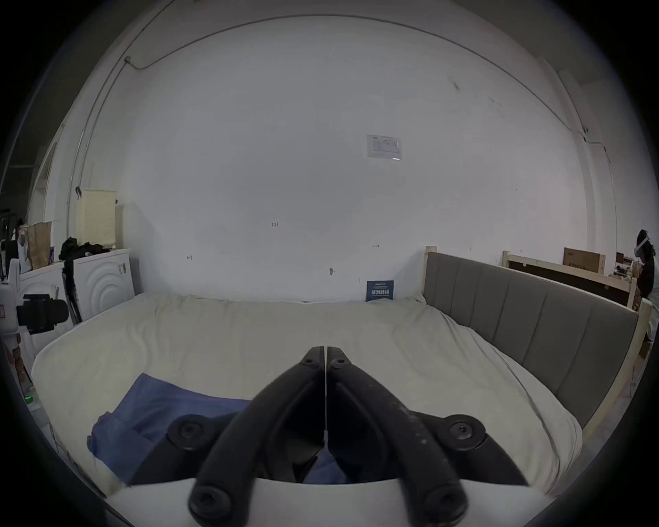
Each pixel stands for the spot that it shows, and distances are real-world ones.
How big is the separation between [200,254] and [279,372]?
3.341ft

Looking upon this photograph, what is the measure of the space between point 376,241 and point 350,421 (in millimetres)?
1134

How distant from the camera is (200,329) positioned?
68.5 centimetres

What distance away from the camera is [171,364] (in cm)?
43.1

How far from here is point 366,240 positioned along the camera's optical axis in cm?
114.2

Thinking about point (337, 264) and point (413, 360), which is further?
point (337, 264)

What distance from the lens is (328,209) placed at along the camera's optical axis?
3.635 ft

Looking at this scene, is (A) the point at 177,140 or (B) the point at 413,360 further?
(A) the point at 177,140

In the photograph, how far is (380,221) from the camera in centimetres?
112.6

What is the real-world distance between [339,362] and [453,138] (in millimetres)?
1614

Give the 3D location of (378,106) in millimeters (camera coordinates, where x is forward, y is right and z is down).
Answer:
(993, 327, -1052)

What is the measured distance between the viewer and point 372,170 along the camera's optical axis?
107.5cm

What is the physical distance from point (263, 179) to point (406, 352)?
114.6 cm

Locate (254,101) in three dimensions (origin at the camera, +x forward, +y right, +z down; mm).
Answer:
(960, -517, -1117)

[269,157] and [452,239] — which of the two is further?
[452,239]

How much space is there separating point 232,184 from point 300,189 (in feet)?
1.45

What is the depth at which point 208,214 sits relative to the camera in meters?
1.08

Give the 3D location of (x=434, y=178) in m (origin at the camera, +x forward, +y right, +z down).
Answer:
(1.086, 0.689, -0.563)

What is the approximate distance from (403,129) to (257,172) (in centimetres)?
97.9

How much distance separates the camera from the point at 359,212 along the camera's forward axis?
3.657 ft

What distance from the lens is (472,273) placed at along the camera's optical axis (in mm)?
657
